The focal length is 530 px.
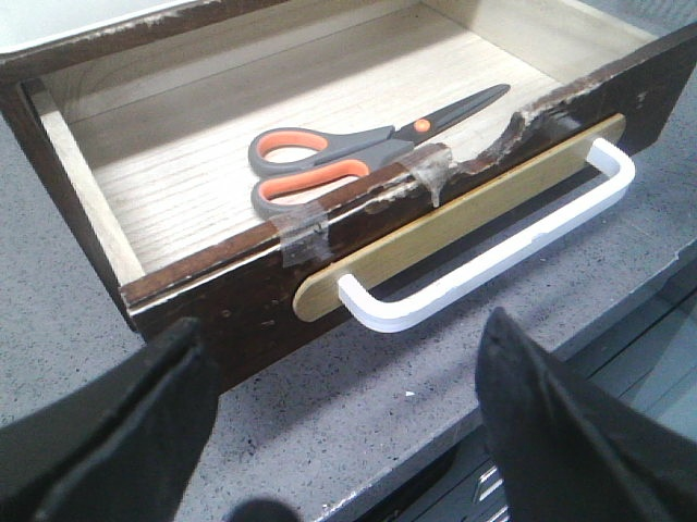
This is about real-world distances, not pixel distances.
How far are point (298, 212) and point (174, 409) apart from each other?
114 millimetres

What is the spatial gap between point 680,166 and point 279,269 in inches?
16.80

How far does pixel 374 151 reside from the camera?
32.1 cm

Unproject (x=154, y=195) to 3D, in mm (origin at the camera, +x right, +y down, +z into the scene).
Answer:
(-118, -25, 325)

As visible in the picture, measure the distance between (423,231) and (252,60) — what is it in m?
0.257

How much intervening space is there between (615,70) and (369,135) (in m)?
0.139

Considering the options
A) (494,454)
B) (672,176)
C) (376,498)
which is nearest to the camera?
(494,454)

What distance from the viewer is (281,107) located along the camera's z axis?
14.96 inches

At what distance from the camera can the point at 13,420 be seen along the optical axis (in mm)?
348

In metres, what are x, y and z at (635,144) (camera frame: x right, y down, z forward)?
(0.164, -0.053, 0.309)

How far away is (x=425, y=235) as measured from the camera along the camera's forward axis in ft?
0.770

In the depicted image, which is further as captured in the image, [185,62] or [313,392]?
[185,62]

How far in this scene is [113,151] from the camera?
353 mm

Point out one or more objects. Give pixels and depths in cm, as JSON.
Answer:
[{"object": "open drawer", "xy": [217, 305], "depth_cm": 19.3}, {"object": "scissors", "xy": [361, 152], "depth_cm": 32.1}]

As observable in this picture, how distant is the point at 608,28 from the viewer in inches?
13.04

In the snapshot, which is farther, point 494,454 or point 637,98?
point 637,98

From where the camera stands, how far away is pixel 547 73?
38.8cm

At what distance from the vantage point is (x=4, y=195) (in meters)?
0.512
